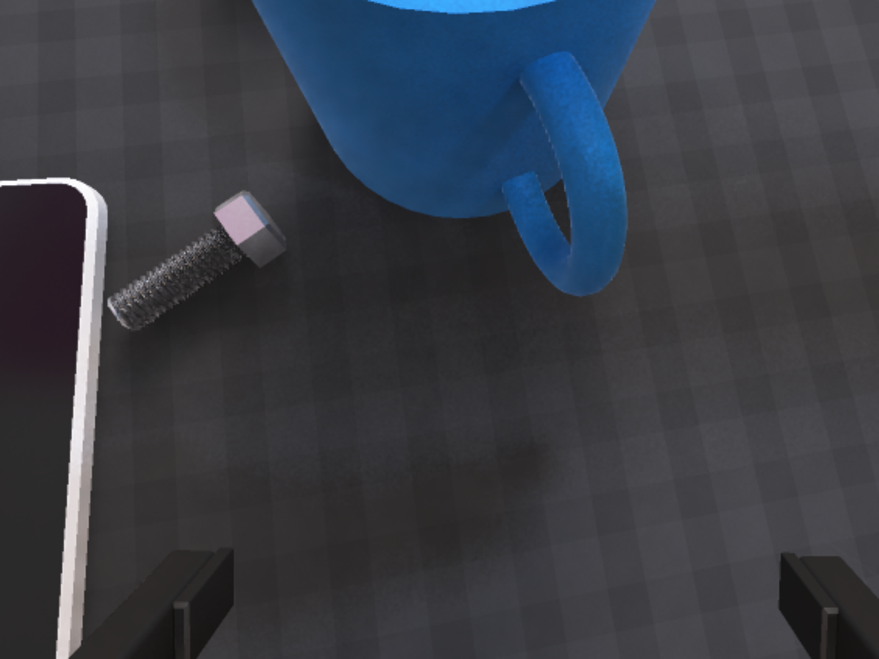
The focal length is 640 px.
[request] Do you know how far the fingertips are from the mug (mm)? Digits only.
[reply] 81
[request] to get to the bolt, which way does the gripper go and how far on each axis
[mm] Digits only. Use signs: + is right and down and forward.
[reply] (-82, -42, +75)
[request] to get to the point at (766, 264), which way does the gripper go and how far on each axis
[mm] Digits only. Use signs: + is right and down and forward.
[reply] (+79, -39, +100)
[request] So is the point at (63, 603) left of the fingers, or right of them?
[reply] left
